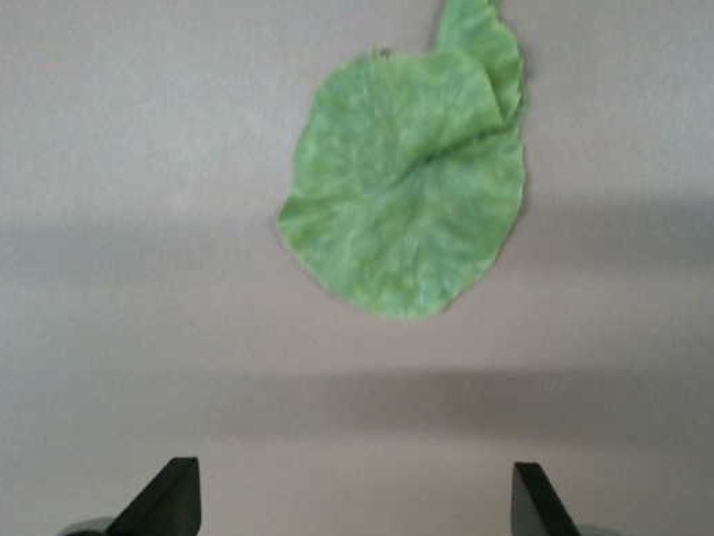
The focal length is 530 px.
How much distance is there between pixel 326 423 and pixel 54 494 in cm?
16.8

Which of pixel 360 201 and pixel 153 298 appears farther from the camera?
pixel 153 298

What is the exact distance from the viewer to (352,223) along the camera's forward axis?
0.243 m

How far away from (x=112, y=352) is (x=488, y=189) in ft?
0.676

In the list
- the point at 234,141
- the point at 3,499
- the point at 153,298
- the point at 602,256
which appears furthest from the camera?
the point at 3,499

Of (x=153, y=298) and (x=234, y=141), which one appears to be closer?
(x=234, y=141)

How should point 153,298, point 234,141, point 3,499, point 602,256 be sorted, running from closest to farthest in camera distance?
1. point 602,256
2. point 234,141
3. point 153,298
4. point 3,499

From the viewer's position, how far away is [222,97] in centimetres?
24.7

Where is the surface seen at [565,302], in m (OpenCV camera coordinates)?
(0.094, 0.016, 0.232)

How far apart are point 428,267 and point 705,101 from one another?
13.2 cm

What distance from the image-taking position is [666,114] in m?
0.212

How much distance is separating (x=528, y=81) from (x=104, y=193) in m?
0.204

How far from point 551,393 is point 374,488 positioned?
0.102 metres

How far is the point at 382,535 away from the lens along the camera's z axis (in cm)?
26.9

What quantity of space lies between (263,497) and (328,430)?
5.5cm

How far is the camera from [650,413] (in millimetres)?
233

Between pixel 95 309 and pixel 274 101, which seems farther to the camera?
pixel 95 309

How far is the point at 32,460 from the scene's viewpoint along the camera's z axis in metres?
0.302

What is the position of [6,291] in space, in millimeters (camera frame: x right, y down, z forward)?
(-183, 13, 286)

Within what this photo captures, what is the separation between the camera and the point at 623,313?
22.8cm

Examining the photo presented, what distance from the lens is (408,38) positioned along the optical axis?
8.96 inches

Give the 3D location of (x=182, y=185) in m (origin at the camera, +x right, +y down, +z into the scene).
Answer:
(-0.082, -0.039, 0.258)

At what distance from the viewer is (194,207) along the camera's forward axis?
0.258 m
